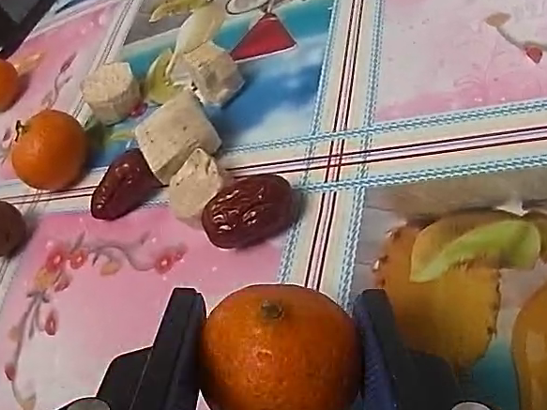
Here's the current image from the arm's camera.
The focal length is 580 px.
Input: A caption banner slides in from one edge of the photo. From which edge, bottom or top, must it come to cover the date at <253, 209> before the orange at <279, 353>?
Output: top
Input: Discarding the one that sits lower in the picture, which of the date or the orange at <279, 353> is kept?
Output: the date
